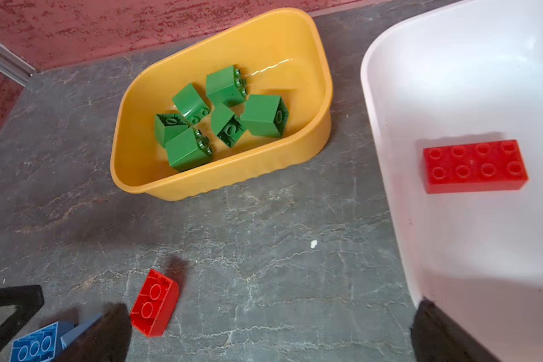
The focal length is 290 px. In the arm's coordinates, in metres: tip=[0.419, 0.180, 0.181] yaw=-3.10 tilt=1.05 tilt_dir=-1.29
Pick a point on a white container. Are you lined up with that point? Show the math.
White container: pixel (373, 107)
Going straight down, the gripper lands at: (345, 331)
Offset right in the image ≈ 0.053 m
Offset up in the image ≈ 0.139 m
Image right, in the arm's axes = (cos(yaw), sin(yaw)) = (cos(-3.10), sin(-3.10)) = (-0.999, -0.042)
Image up, in the arm's axes = (-sin(yaw), cos(yaw)) = (0.042, -0.999)
Move = offset right · image right + offset up · image up = 0.053 · (-0.999, -0.042) + 0.139 · (0.042, -0.999) = (-0.047, -0.141) m
Target = tip + move = (0.419, 0.180) + (-0.047, -0.141) = (0.372, 0.039) m
Distance to move = √((-0.047)² + (-0.141)²) = 0.149 m
Lined up (within 0.02 m)? 0.149 ≥ 0.02, so no
